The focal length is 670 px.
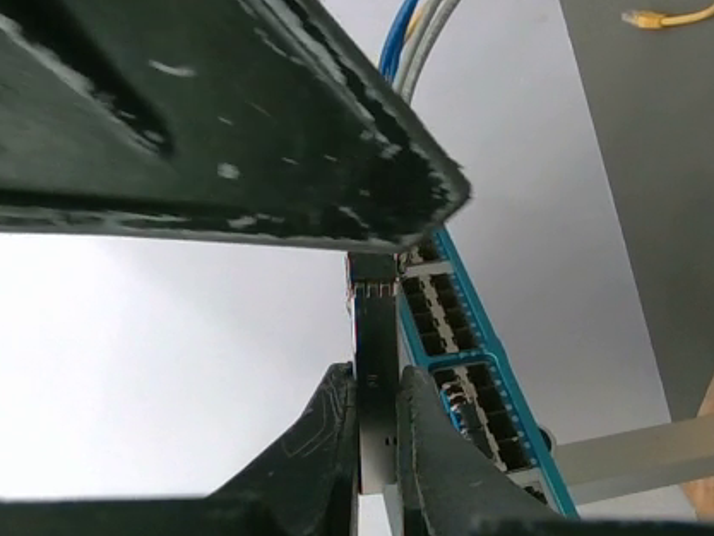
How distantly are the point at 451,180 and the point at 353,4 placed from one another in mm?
698

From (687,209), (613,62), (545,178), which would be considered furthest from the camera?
(545,178)

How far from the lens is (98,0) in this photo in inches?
2.87

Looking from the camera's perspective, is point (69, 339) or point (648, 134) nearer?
point (648, 134)

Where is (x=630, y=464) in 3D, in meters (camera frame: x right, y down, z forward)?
(0.170, 0.122, 0.405)

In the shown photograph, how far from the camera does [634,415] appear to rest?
69.0 centimetres

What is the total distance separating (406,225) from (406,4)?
1.081 ft

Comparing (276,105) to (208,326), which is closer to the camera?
(276,105)

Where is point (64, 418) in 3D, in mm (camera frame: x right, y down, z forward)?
(-289, 149, 660)

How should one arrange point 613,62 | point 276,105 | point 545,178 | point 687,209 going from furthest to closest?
point 545,178, point 613,62, point 687,209, point 276,105

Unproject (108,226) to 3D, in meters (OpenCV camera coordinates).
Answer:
(-0.030, -0.005, 0.082)

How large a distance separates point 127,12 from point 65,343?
2.162 ft

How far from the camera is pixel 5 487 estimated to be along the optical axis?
25.52 inches

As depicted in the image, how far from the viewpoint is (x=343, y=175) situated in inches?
3.22

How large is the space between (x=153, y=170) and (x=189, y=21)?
1.8 cm

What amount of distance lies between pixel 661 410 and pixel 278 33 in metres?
0.721

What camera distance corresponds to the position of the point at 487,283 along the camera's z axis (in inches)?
27.46

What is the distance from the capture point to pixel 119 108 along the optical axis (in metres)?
0.079

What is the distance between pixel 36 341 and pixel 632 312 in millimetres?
614

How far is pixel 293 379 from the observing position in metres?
0.676

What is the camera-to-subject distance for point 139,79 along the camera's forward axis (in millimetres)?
77

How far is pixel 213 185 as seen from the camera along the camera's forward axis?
82 mm

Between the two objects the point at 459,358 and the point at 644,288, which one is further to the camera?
the point at 644,288
